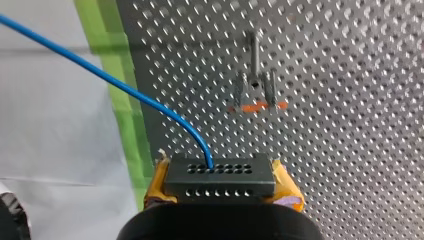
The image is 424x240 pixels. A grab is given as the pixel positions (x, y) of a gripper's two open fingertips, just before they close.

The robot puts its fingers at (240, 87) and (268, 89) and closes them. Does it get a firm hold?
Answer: No

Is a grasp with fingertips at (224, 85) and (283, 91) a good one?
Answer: Yes

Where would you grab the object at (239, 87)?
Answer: [[249, 56], [257, 117]]

